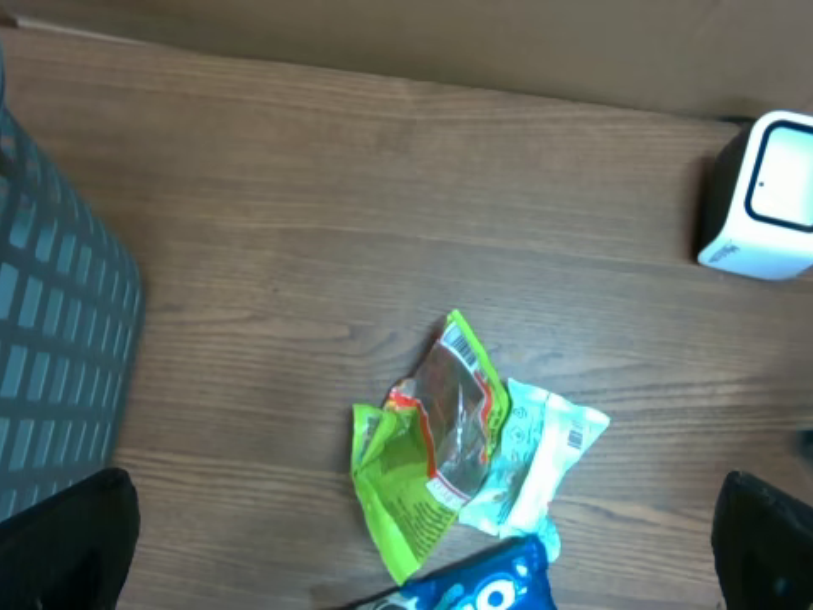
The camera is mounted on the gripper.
[INFO] the green packet depth along approach from the fingertips: 25.4 cm
[INFO] the basket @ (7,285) left/right from fingers: Left by 20.3 cm
[INFO] the barcode @ (453,339) left-right offset from the gripper axis: Right by 2.6 cm
[INFO] TCP lateral offset to the green packet: Right by 0.5 cm
[INFO] end effector to the barcode @ (453,339) axial: 30.5 cm
